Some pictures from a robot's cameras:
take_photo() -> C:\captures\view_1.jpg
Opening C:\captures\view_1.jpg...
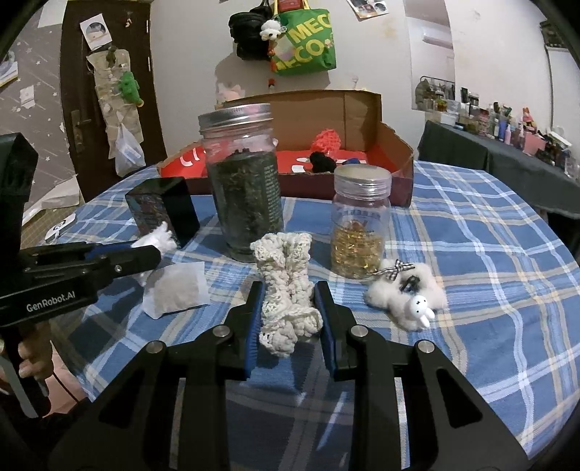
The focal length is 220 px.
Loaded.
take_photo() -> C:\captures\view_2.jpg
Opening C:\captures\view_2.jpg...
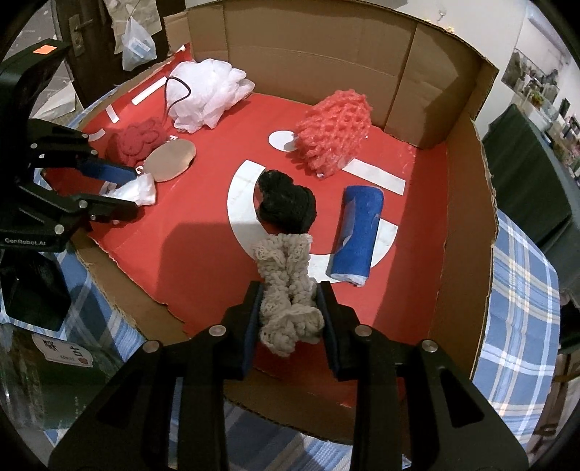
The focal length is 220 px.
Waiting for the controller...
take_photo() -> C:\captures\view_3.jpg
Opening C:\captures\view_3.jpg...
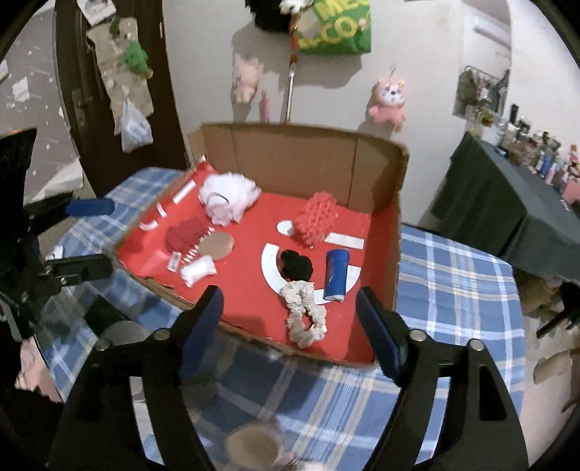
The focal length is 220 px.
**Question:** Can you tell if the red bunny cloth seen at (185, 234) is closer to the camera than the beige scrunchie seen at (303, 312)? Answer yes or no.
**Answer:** No.

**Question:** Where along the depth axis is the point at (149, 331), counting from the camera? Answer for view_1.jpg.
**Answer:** 13.1 cm.

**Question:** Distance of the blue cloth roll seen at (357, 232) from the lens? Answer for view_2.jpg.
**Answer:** 14.0 cm.

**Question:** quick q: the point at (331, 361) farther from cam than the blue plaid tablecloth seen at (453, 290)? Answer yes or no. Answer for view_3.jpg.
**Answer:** No.

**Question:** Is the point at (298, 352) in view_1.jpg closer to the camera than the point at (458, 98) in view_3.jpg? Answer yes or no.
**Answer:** Yes.

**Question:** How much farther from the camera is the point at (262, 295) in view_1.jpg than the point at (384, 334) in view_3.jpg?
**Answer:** 3.4 cm.

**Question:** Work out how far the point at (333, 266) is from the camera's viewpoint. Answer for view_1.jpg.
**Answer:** 17.4 cm.

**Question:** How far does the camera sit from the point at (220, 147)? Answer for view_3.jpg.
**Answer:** 38.4 cm.

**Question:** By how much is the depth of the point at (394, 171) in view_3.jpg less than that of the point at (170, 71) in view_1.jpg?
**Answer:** 84.7 cm.

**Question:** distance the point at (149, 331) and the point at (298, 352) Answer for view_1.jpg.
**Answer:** 11.0 cm.

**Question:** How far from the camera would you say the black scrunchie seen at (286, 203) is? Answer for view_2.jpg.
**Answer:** 13.3 cm.

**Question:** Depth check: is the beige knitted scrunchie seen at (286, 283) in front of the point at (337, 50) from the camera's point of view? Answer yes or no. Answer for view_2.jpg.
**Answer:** Yes.

